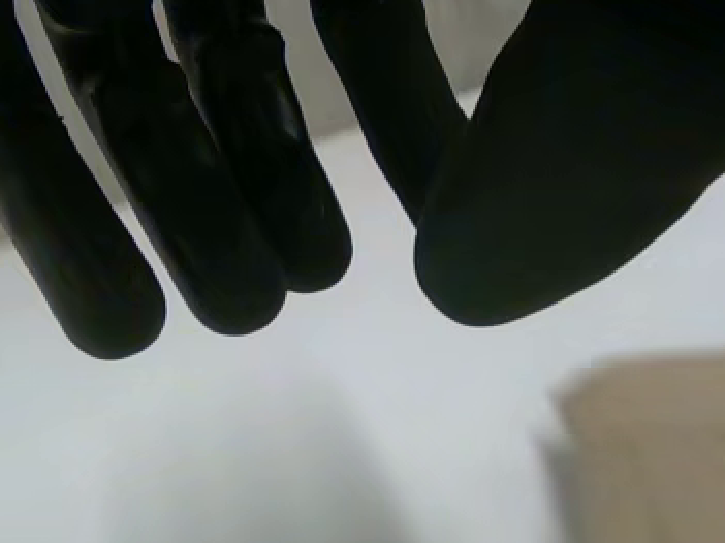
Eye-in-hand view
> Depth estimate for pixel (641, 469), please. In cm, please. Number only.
24.5
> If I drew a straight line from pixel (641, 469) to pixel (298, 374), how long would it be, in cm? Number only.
14.8
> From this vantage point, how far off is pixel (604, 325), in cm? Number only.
31.6
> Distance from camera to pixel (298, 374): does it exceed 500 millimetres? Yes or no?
no
